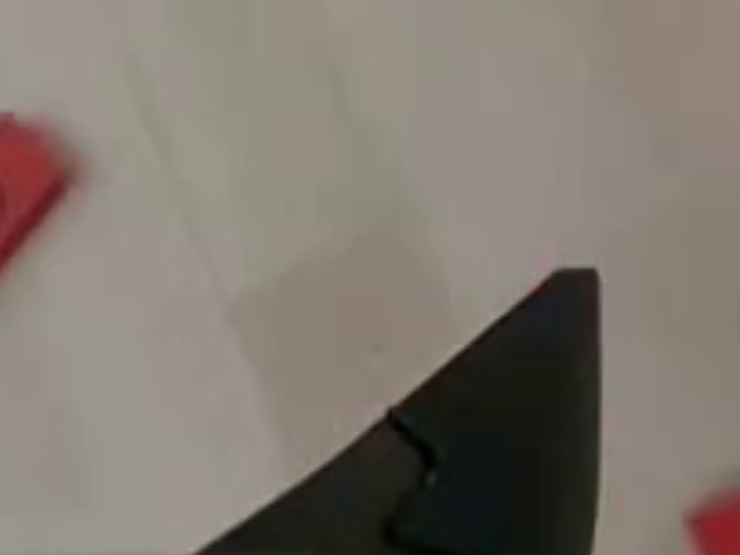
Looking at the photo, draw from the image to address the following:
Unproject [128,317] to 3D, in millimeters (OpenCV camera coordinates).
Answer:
(-48, 7, 261)

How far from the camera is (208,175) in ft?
0.818

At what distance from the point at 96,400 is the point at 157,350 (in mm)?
19

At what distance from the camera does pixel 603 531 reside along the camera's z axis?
0.218m

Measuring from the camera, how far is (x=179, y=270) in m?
0.255

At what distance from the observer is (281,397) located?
0.246 meters

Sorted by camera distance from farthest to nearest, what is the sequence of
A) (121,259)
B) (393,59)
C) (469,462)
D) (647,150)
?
(121,259)
(393,59)
(647,150)
(469,462)

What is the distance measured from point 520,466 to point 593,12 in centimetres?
15.5

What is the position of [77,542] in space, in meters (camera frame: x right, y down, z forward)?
(-0.058, 0.054, 0.272)

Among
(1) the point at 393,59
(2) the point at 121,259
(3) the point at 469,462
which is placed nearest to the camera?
(3) the point at 469,462

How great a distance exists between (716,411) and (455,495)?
151 millimetres

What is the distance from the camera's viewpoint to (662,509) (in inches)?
8.34

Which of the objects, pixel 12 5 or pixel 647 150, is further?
pixel 12 5

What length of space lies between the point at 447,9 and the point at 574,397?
15.3cm

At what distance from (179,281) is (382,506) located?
19.3 centimetres

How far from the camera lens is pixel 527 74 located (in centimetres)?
21.6

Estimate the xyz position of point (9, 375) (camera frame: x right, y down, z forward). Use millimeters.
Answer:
(-75, 20, 277)

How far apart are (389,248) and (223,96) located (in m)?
0.048

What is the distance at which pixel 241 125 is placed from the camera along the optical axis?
245mm

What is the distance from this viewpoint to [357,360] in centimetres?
23.8

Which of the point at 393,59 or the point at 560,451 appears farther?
the point at 393,59

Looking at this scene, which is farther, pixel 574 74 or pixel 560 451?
pixel 574 74

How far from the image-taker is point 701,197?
203 mm
